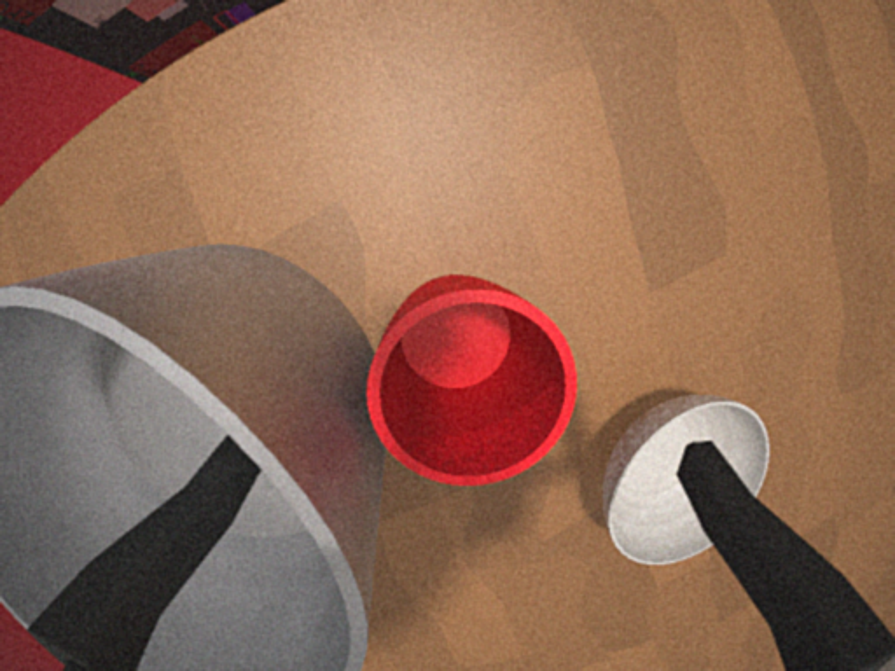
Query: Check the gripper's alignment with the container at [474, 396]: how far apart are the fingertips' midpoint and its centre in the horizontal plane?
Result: about 0.8 cm
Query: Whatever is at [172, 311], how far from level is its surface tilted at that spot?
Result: about 90 deg
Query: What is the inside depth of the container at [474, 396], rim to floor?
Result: about 6.3 cm
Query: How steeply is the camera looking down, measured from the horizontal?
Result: about 75 deg
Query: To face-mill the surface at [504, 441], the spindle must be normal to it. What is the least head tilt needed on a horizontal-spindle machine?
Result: about 2 deg
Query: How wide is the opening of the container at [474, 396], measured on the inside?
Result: about 5.2 cm
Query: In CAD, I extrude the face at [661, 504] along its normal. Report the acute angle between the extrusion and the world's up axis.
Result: about 50 deg
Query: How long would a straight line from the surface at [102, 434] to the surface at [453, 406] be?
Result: about 17.3 cm
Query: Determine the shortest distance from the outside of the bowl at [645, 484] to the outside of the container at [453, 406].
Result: about 4.8 cm
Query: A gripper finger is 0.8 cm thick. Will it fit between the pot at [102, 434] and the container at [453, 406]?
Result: nope
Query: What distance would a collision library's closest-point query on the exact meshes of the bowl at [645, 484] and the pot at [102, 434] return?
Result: about 9.1 cm
